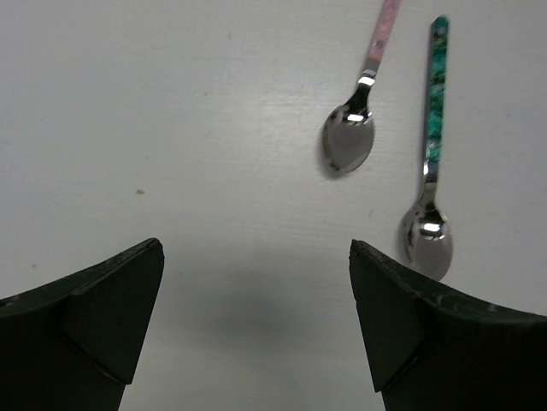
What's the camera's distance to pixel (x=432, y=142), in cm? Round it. 27 cm
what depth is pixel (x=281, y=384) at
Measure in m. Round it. 0.30 m
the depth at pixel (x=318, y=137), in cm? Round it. 28 cm
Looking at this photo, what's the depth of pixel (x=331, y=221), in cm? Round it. 29 cm
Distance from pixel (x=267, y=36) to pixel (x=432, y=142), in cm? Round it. 16 cm
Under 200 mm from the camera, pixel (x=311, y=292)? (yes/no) No
